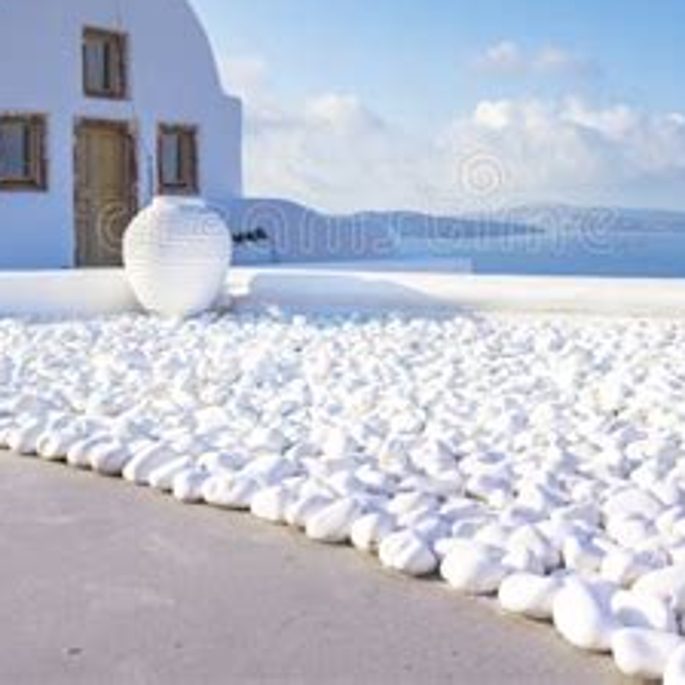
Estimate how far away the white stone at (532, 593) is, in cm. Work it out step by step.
Endpoints: (498, 587), (554, 600)
True span ≈ 10.5 cm
Span in the image = √((554 - 498)² + (600 - 587)²) = 57 px
Focal length ≈ 1120 px
Depth = focal length × true span / span in the image = 1120 × 10.5 / 57 = 206.3 cm
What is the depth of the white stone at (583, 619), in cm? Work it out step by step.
Endpoints: (583, 580), (583, 649)
True span ≈ 12.1 cm
Span in the image = 649 - 580 = 69 px
Depth = focal length × true span / span in the image = 1120 × 12.1 / 69 = 196.4 cm
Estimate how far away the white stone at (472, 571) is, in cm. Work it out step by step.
Endpoints: (439, 569), (505, 569)
True span ≈ 12.9 cm
Span in the image = 505 - 439 = 66 px
Depth = focal length × true span / span in the image = 1120 × 12.9 / 66 = 218.9 cm
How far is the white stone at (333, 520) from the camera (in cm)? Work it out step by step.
Endpoints: (309, 517), (358, 517)
True span ≈ 10.8 cm
Span in the image = 358 - 309 = 49 px
Depth = focal length × true span / span in the image = 1120 × 10.8 / 49 = 246.9 cm
